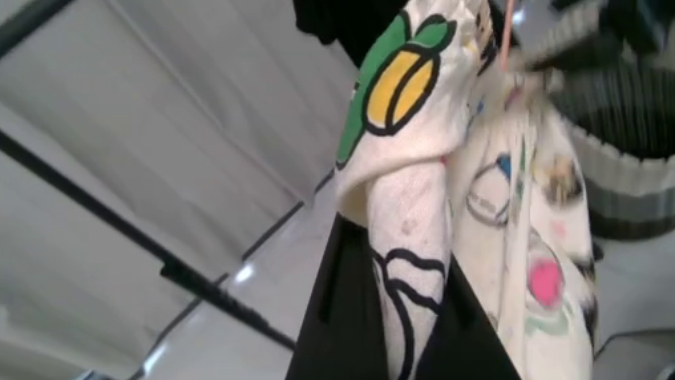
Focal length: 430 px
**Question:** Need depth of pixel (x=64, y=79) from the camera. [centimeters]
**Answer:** 120 cm

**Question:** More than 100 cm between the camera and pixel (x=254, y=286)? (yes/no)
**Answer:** yes

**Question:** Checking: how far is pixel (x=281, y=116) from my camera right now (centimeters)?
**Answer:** 162 cm

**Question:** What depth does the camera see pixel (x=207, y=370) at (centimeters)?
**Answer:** 150 cm

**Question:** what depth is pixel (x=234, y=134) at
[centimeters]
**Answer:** 153 cm

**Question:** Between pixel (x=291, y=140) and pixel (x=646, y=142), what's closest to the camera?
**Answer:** pixel (x=646, y=142)

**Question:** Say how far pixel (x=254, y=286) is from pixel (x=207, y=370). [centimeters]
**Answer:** 33 cm

